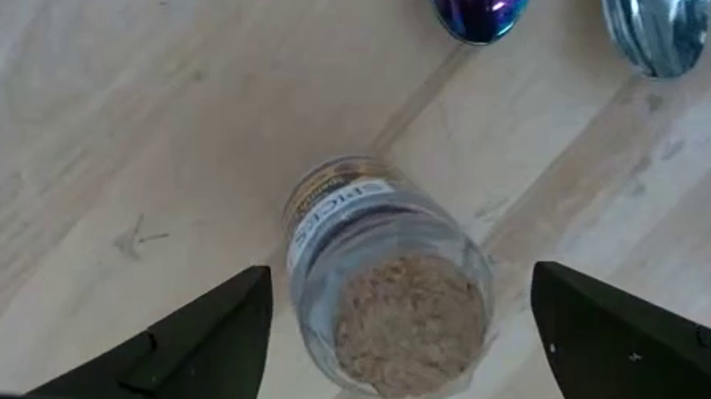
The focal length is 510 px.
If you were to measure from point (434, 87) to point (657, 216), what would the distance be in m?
0.091

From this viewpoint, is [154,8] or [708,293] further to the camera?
[708,293]

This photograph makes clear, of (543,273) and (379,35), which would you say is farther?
(379,35)

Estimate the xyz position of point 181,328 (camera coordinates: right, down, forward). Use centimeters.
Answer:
(-2.6, 1.9, 7.5)

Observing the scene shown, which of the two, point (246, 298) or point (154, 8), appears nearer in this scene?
point (246, 298)

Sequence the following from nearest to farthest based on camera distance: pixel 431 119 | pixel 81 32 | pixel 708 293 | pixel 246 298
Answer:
1. pixel 246 298
2. pixel 81 32
3. pixel 431 119
4. pixel 708 293

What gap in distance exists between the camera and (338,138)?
0.454 feet

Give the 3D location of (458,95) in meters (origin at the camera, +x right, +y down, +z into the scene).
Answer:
(0.028, -0.029, 0.141)

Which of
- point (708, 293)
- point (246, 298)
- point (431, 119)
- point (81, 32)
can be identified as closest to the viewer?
point (246, 298)

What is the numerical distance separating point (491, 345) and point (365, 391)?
8.6cm

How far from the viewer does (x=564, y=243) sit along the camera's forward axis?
0.165 metres

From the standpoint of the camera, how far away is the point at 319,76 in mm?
132

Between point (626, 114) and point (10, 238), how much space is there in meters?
0.175

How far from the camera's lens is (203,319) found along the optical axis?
79 mm

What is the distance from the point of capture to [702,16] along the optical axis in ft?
0.420

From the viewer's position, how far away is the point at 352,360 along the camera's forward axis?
9.3 cm

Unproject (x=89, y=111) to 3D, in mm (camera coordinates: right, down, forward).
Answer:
(-65, -22, 124)

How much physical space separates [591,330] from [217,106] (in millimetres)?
97

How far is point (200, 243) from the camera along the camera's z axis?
0.140 meters

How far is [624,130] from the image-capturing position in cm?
15.6

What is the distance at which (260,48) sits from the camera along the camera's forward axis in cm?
12.7

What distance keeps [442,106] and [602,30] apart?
5.1cm

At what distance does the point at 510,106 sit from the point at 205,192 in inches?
3.47
